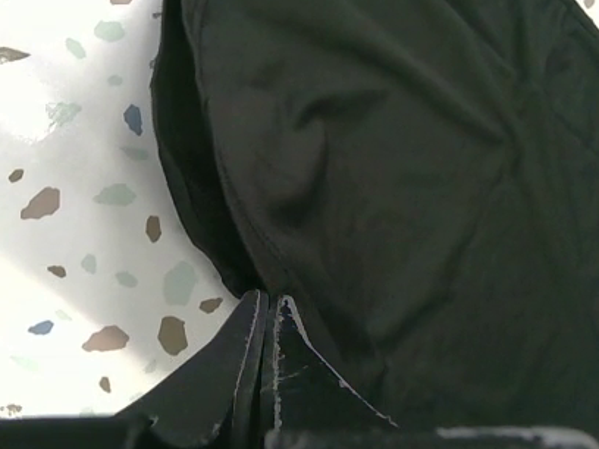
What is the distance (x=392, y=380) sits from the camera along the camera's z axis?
37.2 centimetres

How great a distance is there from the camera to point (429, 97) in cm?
39.3

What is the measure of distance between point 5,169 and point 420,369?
27.7cm

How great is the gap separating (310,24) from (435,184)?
0.450 feet

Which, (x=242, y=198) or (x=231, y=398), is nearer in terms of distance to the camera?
(x=231, y=398)

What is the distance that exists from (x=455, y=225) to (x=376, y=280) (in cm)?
7.8

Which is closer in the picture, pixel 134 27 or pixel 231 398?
pixel 231 398

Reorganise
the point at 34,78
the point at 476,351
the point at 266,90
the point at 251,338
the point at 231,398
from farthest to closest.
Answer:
the point at 476,351 → the point at 266,90 → the point at 34,78 → the point at 251,338 → the point at 231,398

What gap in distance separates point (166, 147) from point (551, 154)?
0.310 metres

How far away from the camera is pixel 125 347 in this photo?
0.293 m

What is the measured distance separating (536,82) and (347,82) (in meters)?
0.178

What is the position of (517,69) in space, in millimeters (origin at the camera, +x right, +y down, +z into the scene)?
(168, -119, 435)

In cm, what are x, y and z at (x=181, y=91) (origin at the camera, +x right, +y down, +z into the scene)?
(-6.4, -7.2, 30.6)

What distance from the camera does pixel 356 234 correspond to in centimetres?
36.2

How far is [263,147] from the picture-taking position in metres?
0.327

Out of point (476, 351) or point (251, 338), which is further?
point (476, 351)

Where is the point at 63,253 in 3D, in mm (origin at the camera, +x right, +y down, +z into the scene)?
(-115, 14, 279)

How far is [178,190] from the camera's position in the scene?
1.006 feet

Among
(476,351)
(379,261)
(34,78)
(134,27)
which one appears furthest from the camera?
(476,351)

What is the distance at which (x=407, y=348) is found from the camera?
380 millimetres

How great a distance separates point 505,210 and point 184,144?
251mm

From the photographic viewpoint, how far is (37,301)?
273 millimetres

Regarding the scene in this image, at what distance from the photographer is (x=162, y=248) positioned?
30.3 cm
